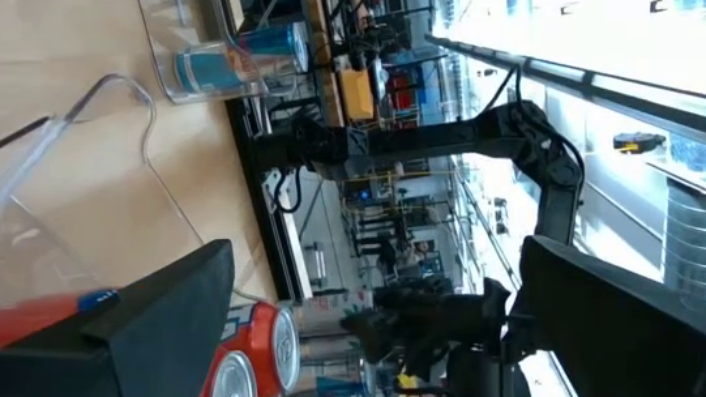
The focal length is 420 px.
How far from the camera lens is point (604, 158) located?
3194 mm

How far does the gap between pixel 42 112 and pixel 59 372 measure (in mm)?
253

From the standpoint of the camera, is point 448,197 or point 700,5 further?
point 448,197

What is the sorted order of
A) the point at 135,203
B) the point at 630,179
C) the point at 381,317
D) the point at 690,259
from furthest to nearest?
the point at 630,179, the point at 690,259, the point at 381,317, the point at 135,203

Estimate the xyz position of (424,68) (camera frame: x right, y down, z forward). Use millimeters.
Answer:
(668, -1218, 3987)

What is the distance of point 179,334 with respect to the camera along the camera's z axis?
78 millimetres

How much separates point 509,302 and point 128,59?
46.9 cm

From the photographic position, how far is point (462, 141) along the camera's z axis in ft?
1.858

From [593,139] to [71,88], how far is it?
3647 mm

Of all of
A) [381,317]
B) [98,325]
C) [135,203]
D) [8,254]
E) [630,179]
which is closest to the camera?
[98,325]

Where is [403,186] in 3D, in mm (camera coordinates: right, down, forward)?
(474, -119, 4031)

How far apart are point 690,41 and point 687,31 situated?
5.9 cm

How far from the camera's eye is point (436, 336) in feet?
1.700

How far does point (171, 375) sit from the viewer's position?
76 mm

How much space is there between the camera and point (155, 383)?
0.071m

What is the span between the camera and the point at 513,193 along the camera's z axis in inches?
156.39

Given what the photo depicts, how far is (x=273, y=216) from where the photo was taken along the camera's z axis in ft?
1.884

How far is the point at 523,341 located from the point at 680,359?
1.525 ft

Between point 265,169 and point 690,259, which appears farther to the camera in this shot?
point 690,259

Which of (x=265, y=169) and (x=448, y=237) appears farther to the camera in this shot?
(x=448, y=237)

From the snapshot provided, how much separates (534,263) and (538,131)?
1.628ft

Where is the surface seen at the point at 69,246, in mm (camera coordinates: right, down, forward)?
(-173, 29, 250)

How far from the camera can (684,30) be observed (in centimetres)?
239.4
